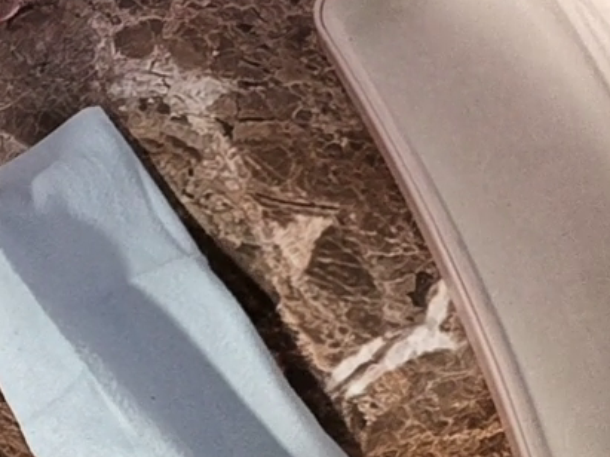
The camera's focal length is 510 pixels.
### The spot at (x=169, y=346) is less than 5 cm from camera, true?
No.

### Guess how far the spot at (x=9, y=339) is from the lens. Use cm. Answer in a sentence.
From the viewpoint of this photo, the spot at (x=9, y=339) is 13.4 cm away.

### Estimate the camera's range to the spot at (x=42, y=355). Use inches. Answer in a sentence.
The spot at (x=42, y=355) sits 5.2 in from the camera.

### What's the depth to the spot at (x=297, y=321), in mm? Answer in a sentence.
The distance from the camera to the spot at (x=297, y=321) is 126 mm.

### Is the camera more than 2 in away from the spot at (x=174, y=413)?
Yes.

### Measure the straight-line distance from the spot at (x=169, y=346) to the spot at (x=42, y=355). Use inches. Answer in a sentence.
Taking depth into account, the spot at (x=169, y=346) and the spot at (x=42, y=355) are 1.9 in apart.

